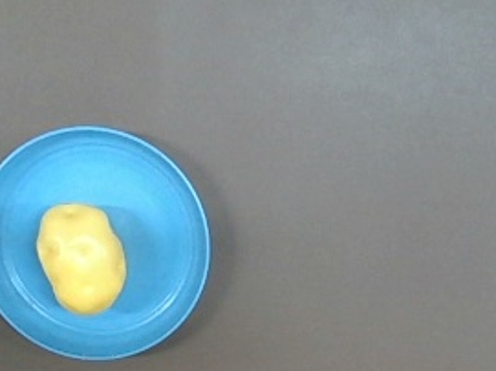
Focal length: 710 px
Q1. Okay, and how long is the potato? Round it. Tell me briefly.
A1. close to 9cm

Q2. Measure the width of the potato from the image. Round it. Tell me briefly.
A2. About 6cm across.

